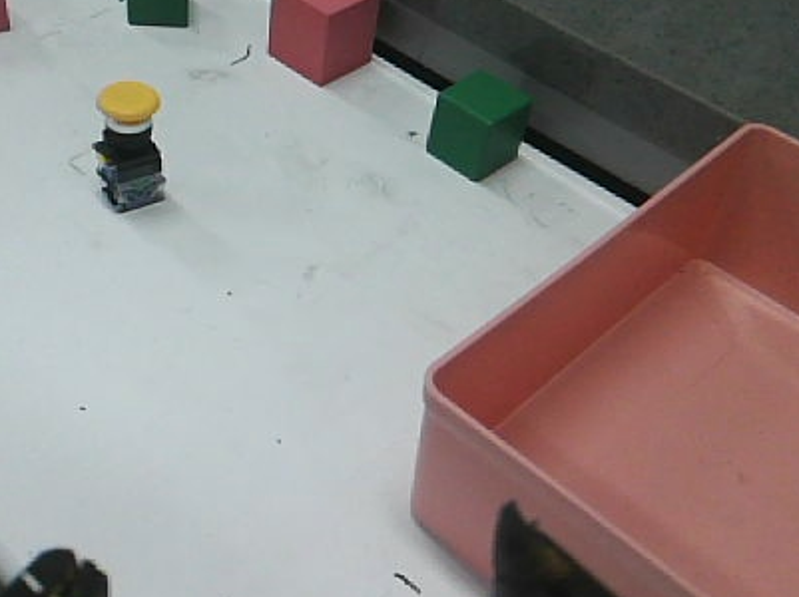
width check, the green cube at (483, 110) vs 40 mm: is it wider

yes

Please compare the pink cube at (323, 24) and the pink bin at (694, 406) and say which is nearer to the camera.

the pink bin

